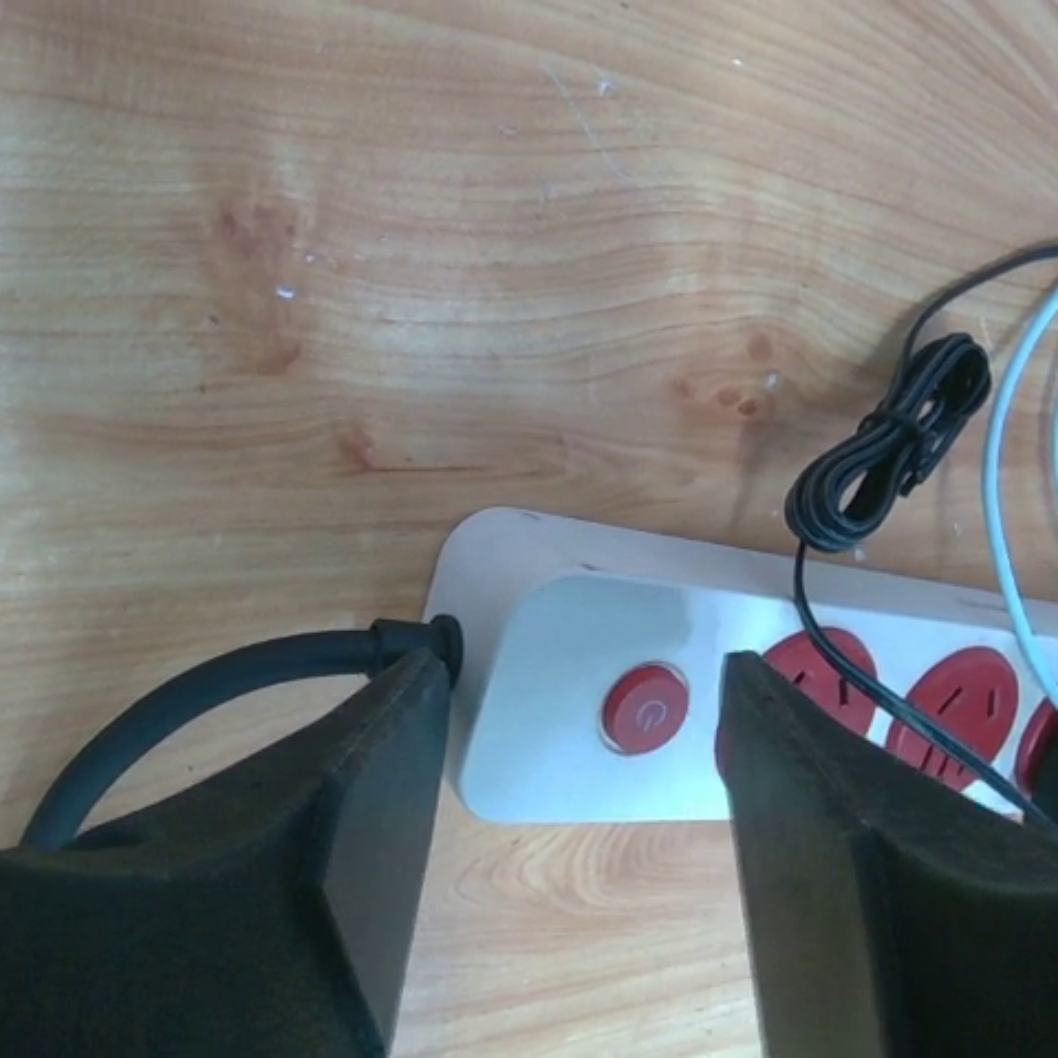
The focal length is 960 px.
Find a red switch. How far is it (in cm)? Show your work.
Location: (644, 710)
Endpoints: (608, 745), (680, 673)
Apparent size = √((680 - 608)² + (745 - 673)²) = 102 px
Actual size ≈ 1.7 cm
Depth = focal length × actual size / apparent size = 960 × 1.7 / 102 = 16.0 cm
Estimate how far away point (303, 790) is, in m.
0.09
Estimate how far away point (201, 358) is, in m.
0.14
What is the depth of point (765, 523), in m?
0.20
